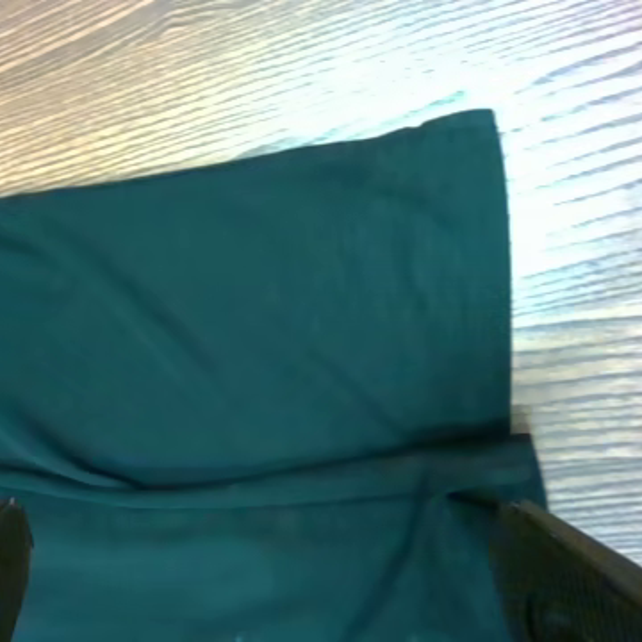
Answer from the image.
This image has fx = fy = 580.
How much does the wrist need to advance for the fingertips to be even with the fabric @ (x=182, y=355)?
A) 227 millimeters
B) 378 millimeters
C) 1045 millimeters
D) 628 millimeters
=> A) 227 millimeters
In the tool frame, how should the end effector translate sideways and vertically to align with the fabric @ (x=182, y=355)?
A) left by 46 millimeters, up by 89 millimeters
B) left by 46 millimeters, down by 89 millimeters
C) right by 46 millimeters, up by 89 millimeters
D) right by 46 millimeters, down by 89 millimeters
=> B) left by 46 millimeters, down by 89 millimeters
